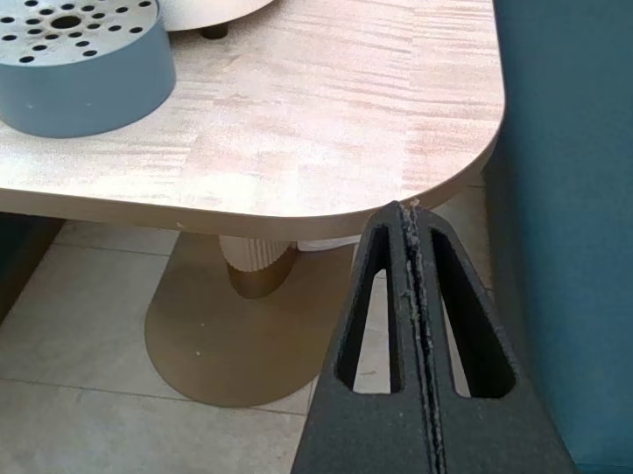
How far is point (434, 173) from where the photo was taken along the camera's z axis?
1.124 ft

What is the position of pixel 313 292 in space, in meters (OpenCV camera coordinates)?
(-0.003, 0.116, 1.183)

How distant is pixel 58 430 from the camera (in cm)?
101.0

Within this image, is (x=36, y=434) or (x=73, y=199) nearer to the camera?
(x=73, y=199)

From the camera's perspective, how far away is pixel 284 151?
0.357 m

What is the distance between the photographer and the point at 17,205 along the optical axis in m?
0.341

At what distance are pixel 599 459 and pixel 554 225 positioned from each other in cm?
30.9

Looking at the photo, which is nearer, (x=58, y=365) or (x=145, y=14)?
(x=145, y=14)

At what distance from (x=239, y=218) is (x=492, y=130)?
17.8 cm

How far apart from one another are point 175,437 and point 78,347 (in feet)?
0.920

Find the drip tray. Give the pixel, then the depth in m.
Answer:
(70, 53), 0.343 m

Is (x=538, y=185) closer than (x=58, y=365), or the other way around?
(x=538, y=185)

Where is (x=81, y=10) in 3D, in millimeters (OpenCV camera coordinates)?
(-152, -148, 382)

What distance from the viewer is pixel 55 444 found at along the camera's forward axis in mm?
994

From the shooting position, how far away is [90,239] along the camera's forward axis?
4.270ft

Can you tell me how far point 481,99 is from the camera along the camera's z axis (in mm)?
396

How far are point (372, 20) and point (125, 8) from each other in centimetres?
19.5

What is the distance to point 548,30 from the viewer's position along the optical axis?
1.069m
